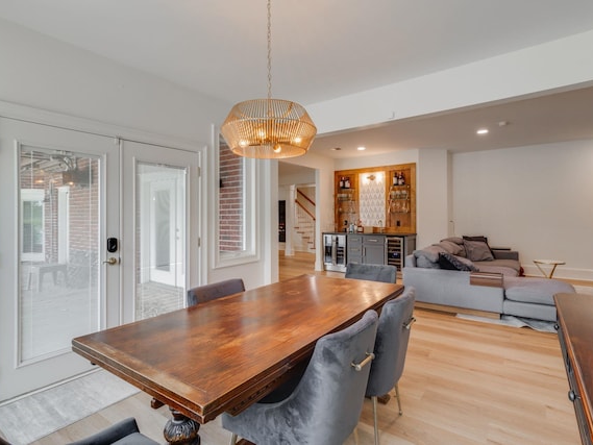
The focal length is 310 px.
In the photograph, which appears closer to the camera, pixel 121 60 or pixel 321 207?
pixel 121 60

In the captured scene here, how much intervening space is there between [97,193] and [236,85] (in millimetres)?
1760

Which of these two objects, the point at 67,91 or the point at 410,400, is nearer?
the point at 410,400

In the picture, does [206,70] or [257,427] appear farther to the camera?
[206,70]

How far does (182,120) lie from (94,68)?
0.87 meters

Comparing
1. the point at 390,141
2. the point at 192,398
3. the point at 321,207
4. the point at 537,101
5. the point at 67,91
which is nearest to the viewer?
the point at 192,398

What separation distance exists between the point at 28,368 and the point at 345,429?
2.46 metres

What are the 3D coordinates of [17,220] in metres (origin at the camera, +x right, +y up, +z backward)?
(-2.04, 0.01, -2.33)

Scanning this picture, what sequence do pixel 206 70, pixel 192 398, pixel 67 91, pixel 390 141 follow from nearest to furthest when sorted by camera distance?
1. pixel 192 398
2. pixel 67 91
3. pixel 206 70
4. pixel 390 141

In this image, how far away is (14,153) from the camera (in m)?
2.31

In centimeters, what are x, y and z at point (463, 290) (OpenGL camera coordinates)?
(216, -88, -389)

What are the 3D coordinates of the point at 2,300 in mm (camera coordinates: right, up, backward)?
(-2085, -556, -2262)

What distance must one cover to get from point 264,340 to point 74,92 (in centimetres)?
263

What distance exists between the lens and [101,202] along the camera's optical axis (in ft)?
9.07

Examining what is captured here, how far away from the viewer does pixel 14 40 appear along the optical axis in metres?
2.31

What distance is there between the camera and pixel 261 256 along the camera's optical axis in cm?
429

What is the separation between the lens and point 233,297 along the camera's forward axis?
2.12 meters

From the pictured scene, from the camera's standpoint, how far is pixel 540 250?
6.19 meters

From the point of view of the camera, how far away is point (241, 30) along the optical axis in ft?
7.77

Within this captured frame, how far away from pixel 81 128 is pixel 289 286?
2.17 metres

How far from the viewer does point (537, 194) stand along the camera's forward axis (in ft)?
20.3

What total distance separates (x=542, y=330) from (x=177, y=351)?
12.8 ft

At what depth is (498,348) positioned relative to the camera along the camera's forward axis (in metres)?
2.94
